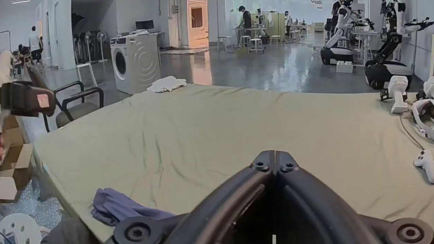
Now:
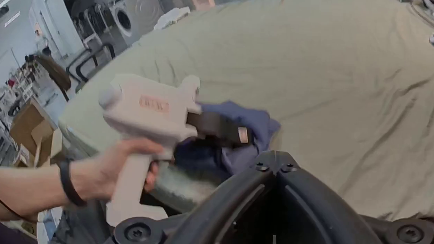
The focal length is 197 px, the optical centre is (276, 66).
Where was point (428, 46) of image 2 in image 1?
[411, 169]
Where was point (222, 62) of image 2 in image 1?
[210, 161]
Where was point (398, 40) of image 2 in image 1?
[383, 163]
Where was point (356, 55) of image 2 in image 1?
[340, 178]
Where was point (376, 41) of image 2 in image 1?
[362, 163]
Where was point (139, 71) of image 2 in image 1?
[125, 137]
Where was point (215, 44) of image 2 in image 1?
[206, 136]
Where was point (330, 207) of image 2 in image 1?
on the gripper
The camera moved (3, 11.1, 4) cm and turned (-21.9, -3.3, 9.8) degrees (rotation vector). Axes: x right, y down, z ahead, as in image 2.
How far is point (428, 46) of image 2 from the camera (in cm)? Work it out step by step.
Match in image 1: (411, 169)
Lens distortion: too large to triangulate
Depth ≈ 46.8 cm
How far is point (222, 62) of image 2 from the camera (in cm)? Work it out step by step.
Match in image 1: (210, 161)
Lens distortion: too large to triangulate
Depth ≈ 60.2 cm
